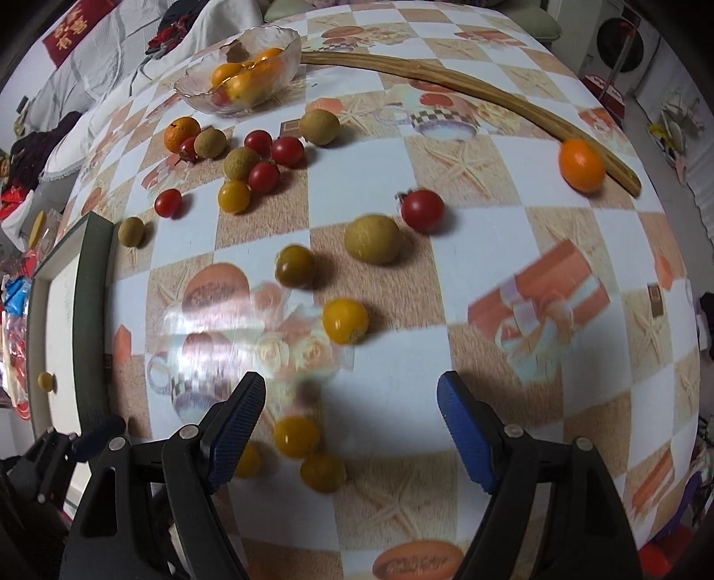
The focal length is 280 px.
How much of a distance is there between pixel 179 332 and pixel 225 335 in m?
0.039

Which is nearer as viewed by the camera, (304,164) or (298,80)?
(304,164)

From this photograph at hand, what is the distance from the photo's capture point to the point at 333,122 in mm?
147

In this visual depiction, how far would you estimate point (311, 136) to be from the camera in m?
0.152

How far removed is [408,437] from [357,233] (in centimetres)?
10.1

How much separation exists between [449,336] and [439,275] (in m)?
0.032

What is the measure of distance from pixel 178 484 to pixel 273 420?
86 mm

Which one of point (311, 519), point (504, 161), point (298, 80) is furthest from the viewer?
point (298, 80)

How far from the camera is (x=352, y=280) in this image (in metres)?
0.142

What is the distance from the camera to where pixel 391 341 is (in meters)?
0.133

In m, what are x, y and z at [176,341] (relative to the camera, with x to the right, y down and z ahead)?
(-0.113, 0.024, 0.151)

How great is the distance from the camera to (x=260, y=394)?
0.360 feet

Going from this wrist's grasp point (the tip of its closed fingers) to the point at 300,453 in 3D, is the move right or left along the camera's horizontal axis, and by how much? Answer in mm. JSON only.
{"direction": "left", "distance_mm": 24}

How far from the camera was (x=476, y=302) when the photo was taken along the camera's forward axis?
130 millimetres

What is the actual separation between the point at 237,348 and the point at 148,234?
0.450 feet

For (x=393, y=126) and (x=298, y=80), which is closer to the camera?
(x=393, y=126)

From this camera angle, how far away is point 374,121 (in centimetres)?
16.5

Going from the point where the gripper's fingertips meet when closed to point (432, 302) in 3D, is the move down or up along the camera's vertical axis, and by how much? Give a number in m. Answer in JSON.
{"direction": "up", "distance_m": 0.038}

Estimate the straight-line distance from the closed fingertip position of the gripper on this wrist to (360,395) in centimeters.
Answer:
0.9

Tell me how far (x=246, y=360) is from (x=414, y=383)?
90 millimetres

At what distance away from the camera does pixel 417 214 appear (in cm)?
12.7

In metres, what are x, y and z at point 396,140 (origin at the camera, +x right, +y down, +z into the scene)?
(0.030, -0.110, 0.158)

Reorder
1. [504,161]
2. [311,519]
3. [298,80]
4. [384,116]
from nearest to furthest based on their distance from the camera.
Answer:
[311,519]
[504,161]
[384,116]
[298,80]

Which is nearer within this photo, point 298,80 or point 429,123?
point 429,123

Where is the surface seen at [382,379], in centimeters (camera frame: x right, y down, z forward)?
(1.6, 3.6, 12.9)

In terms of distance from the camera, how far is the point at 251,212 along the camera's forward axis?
16.2 centimetres

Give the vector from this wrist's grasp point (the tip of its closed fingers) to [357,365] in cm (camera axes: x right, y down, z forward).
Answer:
(0.2, -0.7, 0.3)
